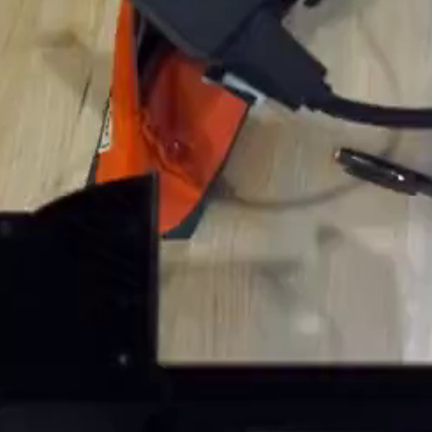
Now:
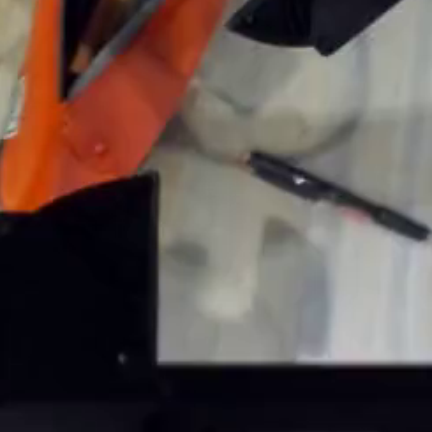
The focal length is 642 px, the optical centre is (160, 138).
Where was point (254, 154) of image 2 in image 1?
[344, 150]
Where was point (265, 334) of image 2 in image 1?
[365, 330]
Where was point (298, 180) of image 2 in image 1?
[396, 176]
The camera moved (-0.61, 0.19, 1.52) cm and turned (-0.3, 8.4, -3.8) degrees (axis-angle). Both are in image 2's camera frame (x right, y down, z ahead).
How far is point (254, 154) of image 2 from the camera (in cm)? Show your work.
In image 1: (344, 150)
Lens distortion: small
Without the rotation = (344, 150) rotated by (0.3, -8.4, 3.8) degrees = (245, 155)
Disparity in x = 245 - 254 = -9 px, too small to triangulate
Depth by eye ≈ 42.4 cm
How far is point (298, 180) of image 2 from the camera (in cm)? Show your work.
In image 1: (396, 176)
Lens distortion: small
Without the rotation = (396, 176) rotated by (0.3, -8.4, 3.8) degrees = (291, 183)
Disparity in x = 291 - 298 = -7 px, too small to triangulate
Depth by eye ≈ 42.1 cm
